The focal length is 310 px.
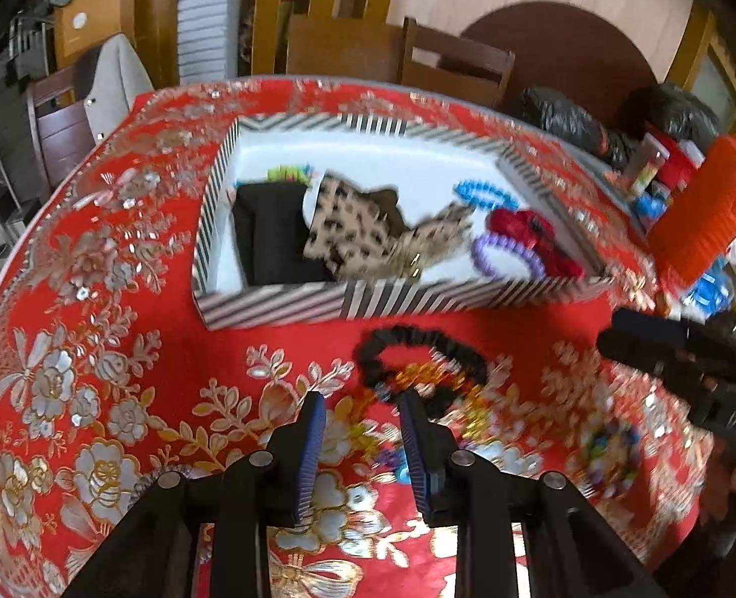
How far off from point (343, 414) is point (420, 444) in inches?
2.95

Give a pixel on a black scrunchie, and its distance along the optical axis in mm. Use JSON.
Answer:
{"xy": [419, 348], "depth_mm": 182}

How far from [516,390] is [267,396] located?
0.152 m

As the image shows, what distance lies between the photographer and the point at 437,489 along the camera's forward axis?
0.218 feet

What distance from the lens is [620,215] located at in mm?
416

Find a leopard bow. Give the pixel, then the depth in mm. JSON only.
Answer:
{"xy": [349, 230], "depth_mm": 161}

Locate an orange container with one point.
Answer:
(705, 205)

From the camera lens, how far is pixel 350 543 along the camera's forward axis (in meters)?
0.112

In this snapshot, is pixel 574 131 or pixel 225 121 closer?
pixel 225 121

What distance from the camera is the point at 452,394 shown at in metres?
0.162

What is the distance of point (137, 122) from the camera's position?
1.061 feet

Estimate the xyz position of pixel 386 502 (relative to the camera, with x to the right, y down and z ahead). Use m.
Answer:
(0.009, 0.099, 0.128)

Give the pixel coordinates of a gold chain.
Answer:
(429, 378)

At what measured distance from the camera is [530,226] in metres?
0.259

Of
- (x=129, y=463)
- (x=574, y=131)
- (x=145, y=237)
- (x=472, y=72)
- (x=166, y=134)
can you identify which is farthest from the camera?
(x=472, y=72)

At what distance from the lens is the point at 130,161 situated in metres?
0.256

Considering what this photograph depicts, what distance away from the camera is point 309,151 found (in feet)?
0.943

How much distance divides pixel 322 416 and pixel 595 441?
200 millimetres

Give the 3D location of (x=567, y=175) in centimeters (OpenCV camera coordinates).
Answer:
(36.2, -23.2, 44.5)

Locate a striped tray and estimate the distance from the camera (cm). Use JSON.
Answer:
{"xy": [273, 305], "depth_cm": 15.3}

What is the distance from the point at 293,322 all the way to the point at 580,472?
0.710 feet

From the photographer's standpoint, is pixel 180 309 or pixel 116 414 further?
pixel 180 309
